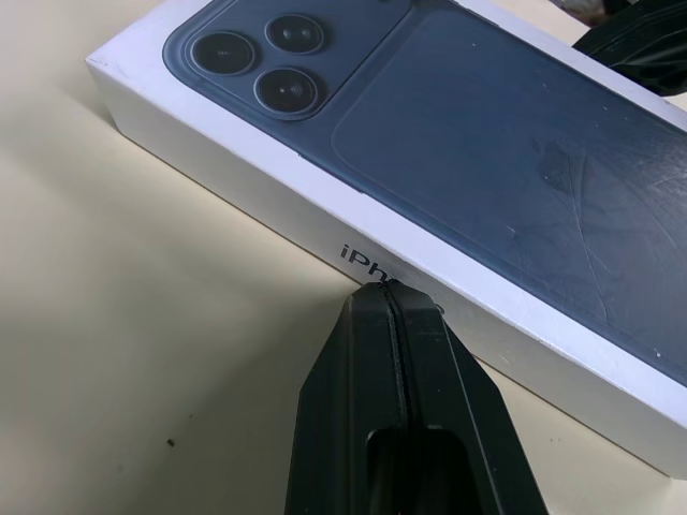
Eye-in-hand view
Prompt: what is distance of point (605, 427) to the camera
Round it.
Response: 4 in

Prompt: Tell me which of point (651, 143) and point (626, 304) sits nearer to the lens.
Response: point (626, 304)

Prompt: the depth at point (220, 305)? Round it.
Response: 4 in

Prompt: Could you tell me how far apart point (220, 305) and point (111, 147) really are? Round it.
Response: 2 in

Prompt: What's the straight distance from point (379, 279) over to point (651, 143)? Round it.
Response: 3 in

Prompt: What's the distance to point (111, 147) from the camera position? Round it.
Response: 4 in

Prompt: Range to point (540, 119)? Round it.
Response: 4 in

